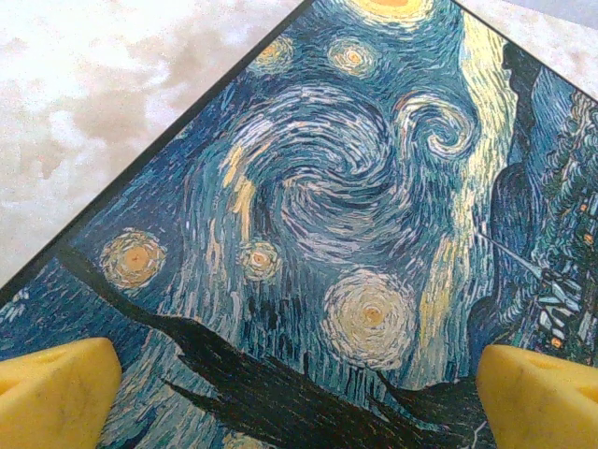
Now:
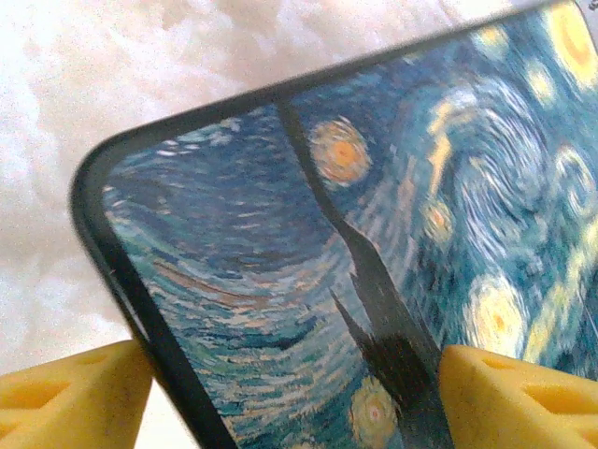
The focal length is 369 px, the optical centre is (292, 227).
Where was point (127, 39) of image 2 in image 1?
[17, 202]
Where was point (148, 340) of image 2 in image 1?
moved
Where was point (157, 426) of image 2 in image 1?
out of view
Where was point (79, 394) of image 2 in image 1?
on the gripper
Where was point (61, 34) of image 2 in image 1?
out of view
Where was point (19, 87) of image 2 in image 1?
out of view
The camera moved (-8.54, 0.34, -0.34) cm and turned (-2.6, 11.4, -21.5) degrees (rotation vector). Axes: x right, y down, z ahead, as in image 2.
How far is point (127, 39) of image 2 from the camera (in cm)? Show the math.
In image 1: (17, 202)
Lens distortion: small
With the camera's turn undone = (17, 202) rotated by (2.6, -11.4, 21.5) degrees = (-81, 44)
Disparity in x = -81 - 127 = -208 px
Pixels from centre = -81 - 292 = -373 px
Depth = (focal length * move right - pixels from centre * move ahead) / disparity = (369 * (-8.54) - (-373) * (-0.34)) / (-208) = (-3151.26 - 126.82) / (-208) = -3278.08 / (-208) = 15.8 cm
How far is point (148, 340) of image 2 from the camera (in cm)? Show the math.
In image 1: it moved, so can't triangulate
Estimated depth ≈ 6.8 cm
